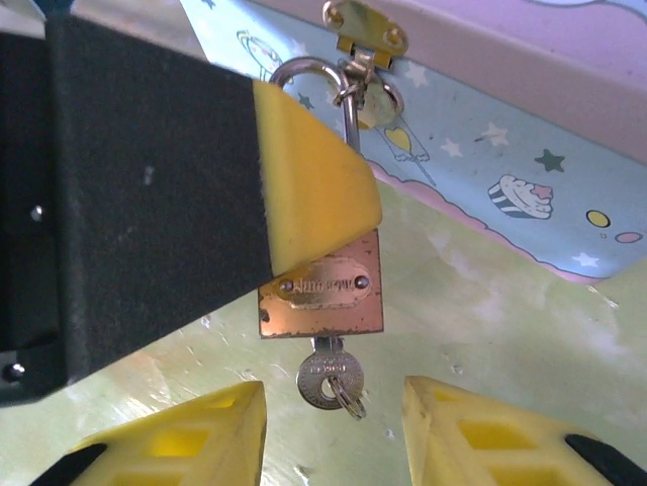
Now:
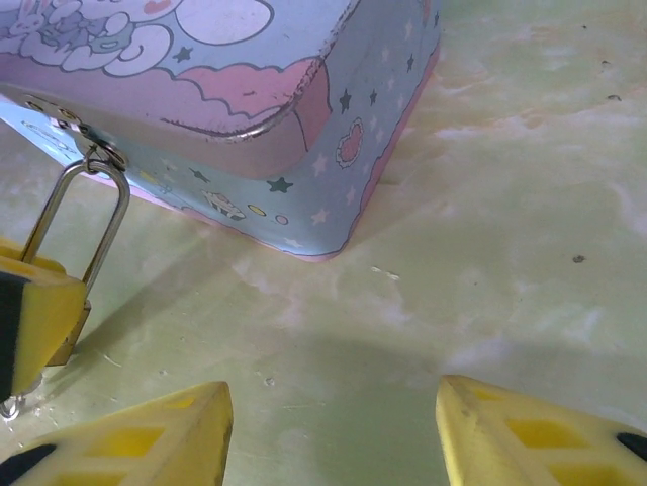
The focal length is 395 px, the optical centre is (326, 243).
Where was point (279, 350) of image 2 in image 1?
[472, 341]
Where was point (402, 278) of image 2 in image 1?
[622, 308]
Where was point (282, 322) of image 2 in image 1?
[478, 313]
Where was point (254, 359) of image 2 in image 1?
[443, 342]
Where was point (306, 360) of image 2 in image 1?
[500, 360]
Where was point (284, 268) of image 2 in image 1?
[488, 257]
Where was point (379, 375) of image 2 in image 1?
[578, 399]
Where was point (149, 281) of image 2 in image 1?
hidden
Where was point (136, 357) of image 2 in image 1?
hidden
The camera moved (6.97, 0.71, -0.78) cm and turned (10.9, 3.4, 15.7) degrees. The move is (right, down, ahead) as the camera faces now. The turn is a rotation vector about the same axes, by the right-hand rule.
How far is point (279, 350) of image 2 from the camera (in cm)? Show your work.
Match in image 1: (472, 341)
Lens distortion: small
Without the rotation = (472, 341) rotated by (-10.9, -3.4, -15.7) degrees = (486, 379)
Disparity in x = 486 − 279 = 207 px
Pixels from centre = 486 − 326 = 160 px
Depth = (focal length × move right − pixels from centre × move ahead) / disparity = (395 × 6.97 − 160 × (-0.78)) / 207 = (2753.15 − (-124.8)) / 207 = 2877.95 / 207 = 13.9 cm
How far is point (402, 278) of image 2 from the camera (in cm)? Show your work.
Match in image 1: (622, 308)
Lens distortion: small
Without the rotation = (622, 308) rotated by (-10.9, -3.4, -15.7) degrees = (612, 303)
Disparity in x = 612 − 402 = 210 px
Pixels from centre = 612 − 326 = 286 px
Depth = (focal length × move right − pixels from centre × move ahead) / disparity = (395 × 6.97 − 286 × (-0.78)) / 210 = (2753.15 − (-223.08)) / 210 = 2976.23 / 210 = 14.2 cm
